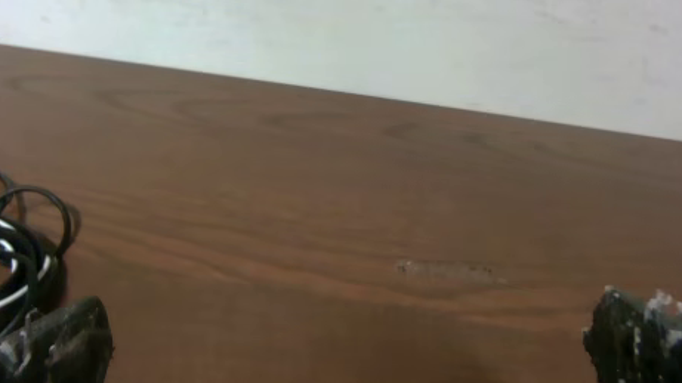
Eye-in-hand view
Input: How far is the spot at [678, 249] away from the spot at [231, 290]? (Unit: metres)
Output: About 0.37 metres
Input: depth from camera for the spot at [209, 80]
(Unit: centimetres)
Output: About 60 centimetres
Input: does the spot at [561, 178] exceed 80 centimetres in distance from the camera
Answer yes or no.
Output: No
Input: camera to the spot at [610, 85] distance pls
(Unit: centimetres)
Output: About 57 centimetres
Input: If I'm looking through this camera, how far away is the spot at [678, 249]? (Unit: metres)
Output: About 0.41 metres
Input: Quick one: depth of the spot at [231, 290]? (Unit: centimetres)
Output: About 32 centimetres
